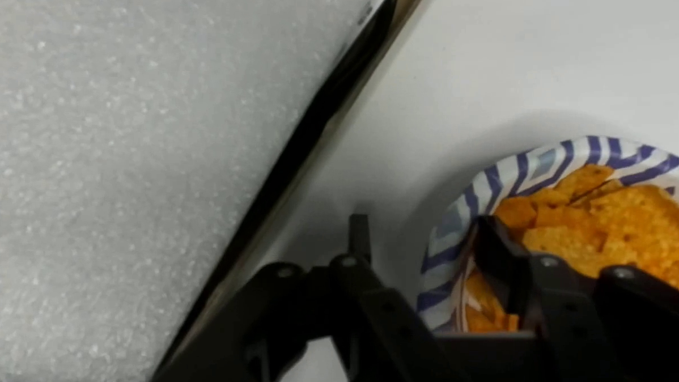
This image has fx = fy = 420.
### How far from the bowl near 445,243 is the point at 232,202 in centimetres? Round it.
8 centimeters

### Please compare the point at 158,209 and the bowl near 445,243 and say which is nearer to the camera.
the point at 158,209

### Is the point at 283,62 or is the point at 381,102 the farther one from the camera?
the point at 381,102

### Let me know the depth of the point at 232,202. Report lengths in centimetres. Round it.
12 centimeters

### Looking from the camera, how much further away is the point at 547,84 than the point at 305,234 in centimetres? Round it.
3 centimeters

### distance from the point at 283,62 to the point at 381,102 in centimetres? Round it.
6 centimeters

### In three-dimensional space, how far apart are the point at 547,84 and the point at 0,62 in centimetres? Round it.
21 centimeters

